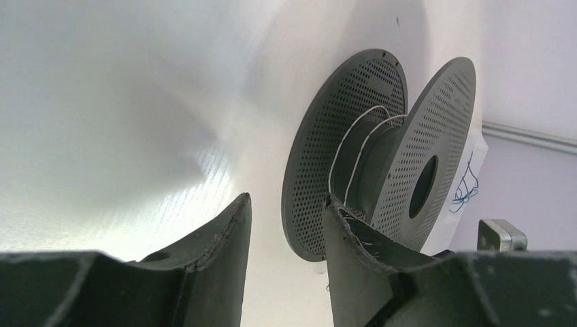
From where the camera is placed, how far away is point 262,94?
161mm

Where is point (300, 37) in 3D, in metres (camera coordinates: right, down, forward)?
(0.006, -0.073, 0.167)

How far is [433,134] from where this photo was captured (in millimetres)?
202

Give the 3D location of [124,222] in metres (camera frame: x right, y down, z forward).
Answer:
(-0.071, 0.025, 0.125)

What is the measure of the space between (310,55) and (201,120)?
3.25 inches

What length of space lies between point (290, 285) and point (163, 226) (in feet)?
0.50

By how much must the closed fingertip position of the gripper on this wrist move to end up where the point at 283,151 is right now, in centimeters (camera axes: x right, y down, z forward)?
(-0.3, -2.6, 4.0)

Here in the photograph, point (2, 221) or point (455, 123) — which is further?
point (455, 123)

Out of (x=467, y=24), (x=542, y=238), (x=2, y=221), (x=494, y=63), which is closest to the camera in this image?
(x=2, y=221)

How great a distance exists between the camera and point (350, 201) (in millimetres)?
241

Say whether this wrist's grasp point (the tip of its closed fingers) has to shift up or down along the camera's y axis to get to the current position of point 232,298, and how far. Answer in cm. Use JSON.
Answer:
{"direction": "down", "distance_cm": 2.4}

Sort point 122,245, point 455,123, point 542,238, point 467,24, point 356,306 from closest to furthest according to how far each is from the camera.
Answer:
point 356,306 < point 122,245 < point 455,123 < point 467,24 < point 542,238

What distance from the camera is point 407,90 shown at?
0.31 metres

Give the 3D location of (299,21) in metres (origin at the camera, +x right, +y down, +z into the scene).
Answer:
(0.005, -0.080, 0.163)

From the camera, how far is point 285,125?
0.18 m

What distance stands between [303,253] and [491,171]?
0.75 meters

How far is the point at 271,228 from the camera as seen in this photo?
0.21 meters

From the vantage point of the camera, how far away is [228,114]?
0.484ft

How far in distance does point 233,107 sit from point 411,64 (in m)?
0.23

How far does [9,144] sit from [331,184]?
196mm

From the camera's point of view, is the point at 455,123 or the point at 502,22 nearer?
the point at 455,123

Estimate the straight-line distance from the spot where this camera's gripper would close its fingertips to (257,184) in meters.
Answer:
0.04

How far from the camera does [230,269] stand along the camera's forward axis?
0.09 meters

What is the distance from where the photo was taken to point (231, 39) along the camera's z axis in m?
0.14

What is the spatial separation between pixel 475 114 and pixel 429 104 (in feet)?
1.89

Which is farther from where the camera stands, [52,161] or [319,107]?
[319,107]

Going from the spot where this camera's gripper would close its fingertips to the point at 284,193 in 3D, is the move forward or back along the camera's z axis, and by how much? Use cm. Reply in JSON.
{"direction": "forward", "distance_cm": 5.4}
